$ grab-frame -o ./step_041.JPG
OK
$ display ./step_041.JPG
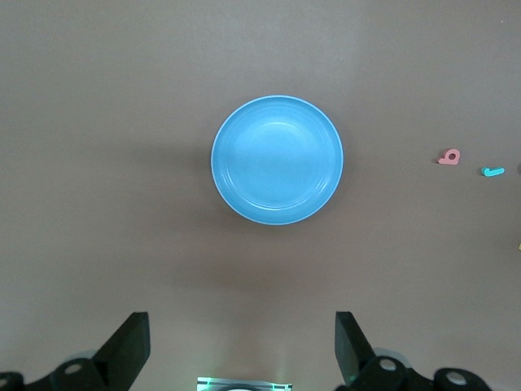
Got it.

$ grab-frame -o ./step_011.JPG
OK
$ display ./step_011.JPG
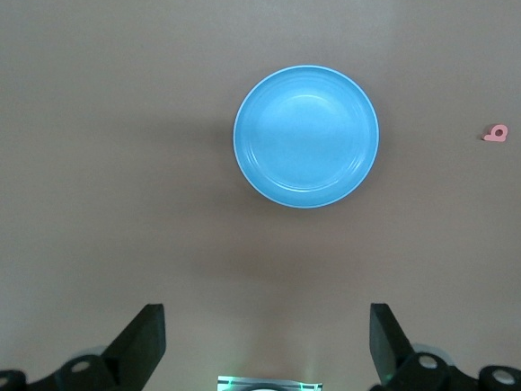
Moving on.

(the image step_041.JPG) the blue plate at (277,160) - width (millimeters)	198
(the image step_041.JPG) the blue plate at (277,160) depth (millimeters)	490
